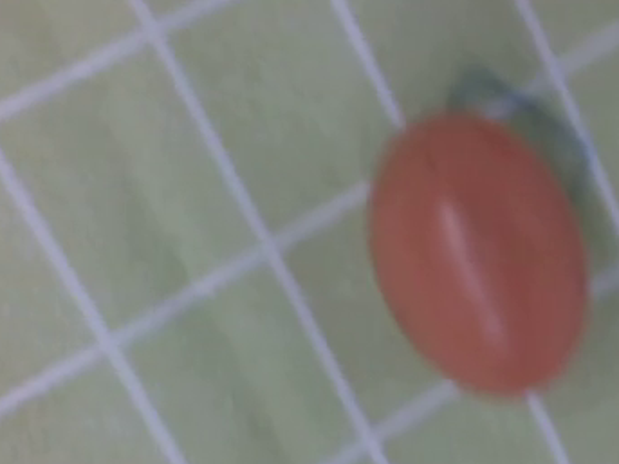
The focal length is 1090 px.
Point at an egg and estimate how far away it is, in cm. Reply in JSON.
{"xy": [482, 253], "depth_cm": 21.6}
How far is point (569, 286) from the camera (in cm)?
22.4
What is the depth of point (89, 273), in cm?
22.8
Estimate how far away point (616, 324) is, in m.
0.276
